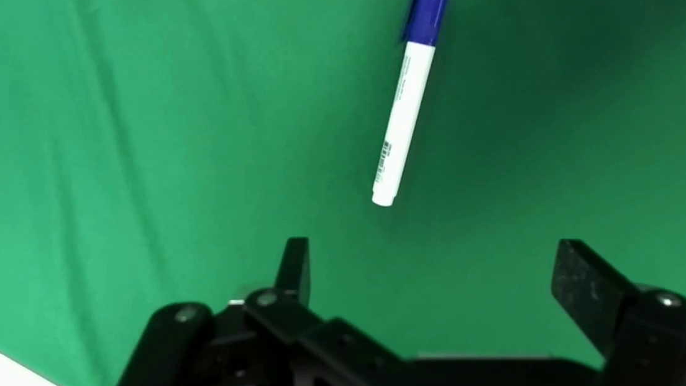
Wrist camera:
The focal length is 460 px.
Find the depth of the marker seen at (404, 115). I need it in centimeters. About 25.8 cm from the camera.
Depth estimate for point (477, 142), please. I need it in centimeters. I'd estimate 27.5 cm.
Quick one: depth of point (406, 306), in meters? About 0.314 m.
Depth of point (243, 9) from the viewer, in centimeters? Around 24.8 cm.
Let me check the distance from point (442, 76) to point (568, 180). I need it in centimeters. About 10.6 cm.
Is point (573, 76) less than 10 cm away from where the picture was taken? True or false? False.
